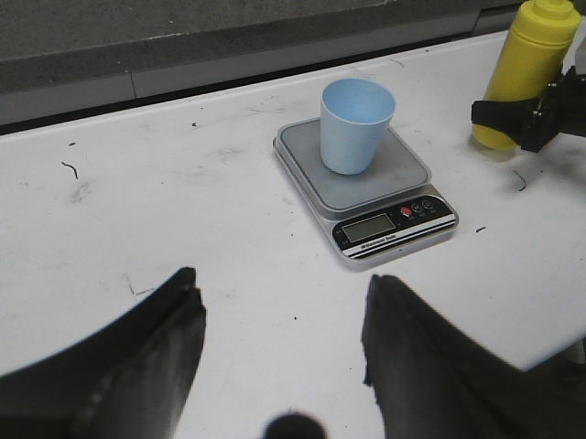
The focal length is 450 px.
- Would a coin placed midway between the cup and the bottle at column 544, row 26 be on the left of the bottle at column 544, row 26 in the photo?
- yes
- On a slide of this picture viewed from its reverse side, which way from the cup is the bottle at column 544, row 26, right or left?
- left
